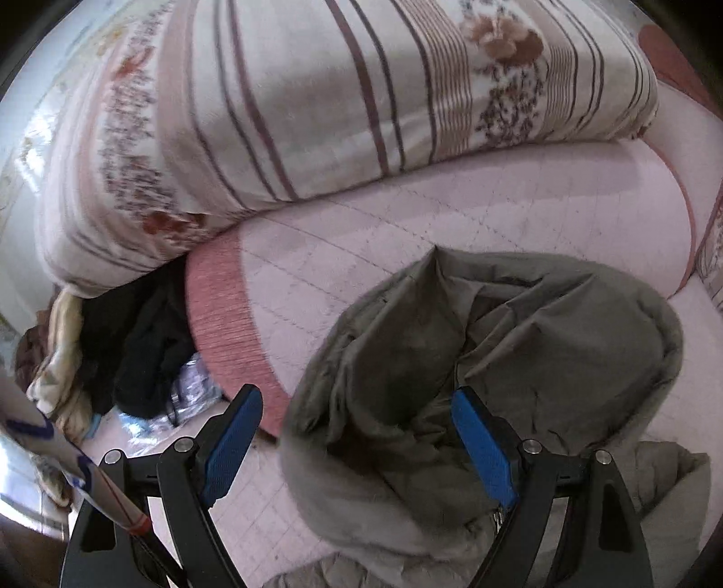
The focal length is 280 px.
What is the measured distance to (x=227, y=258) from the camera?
0.211m

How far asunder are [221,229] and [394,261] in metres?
0.148

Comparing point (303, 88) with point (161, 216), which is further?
point (161, 216)

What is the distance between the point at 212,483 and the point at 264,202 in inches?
7.46

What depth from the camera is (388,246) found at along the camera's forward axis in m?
0.190

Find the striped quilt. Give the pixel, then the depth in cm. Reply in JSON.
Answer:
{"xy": [316, 90], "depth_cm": 12.5}

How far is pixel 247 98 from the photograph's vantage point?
12.0cm

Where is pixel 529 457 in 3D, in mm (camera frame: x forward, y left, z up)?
(62, -51, -44)

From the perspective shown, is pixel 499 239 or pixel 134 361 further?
pixel 134 361

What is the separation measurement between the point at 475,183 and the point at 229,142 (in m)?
0.179

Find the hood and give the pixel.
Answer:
(520,324)

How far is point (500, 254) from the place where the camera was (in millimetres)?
168

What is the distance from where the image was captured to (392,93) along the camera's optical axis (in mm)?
132

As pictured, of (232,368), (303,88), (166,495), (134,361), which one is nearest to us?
(166,495)

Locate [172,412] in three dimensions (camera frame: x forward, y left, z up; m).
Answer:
(0.285, 0.239, -0.134)

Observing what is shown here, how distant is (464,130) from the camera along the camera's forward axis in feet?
0.528

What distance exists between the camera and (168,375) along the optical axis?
0.945ft

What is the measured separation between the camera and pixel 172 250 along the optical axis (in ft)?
0.724

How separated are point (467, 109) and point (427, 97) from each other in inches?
1.27
